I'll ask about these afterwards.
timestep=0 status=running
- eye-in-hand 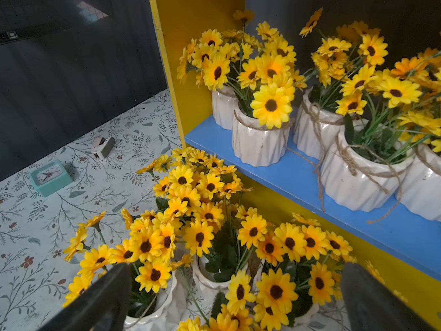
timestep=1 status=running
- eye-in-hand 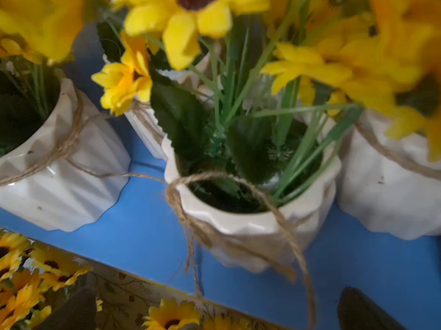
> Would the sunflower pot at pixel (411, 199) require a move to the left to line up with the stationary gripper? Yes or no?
Yes.
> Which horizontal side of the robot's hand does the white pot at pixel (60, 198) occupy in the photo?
left
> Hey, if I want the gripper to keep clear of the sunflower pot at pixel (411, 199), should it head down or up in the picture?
down
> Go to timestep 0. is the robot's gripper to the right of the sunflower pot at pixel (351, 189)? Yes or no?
No.
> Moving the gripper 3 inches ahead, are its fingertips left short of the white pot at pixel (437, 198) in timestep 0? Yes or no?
Yes.
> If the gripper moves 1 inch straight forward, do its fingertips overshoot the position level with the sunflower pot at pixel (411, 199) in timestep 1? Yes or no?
No.
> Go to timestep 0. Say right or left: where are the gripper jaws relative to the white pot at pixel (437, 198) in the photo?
left
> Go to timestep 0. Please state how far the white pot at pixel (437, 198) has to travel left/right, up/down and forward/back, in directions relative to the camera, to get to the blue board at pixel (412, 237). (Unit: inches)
1 to the left, 2 down and 0 forward
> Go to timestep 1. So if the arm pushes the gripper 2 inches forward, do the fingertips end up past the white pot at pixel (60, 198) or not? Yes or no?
No.
